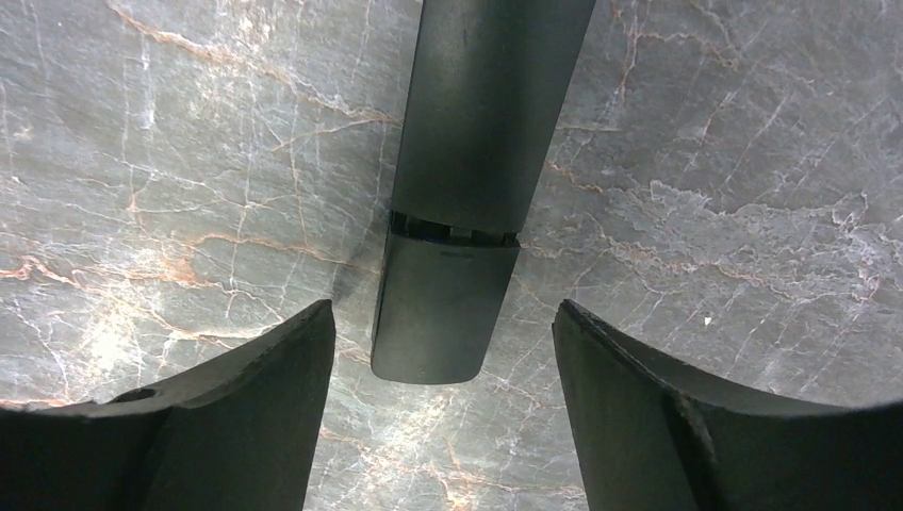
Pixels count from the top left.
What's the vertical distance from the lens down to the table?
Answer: It's 12.7 cm up.
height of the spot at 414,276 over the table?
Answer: Its height is 1.6 cm.
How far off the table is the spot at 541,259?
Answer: It's 0.0 cm up.
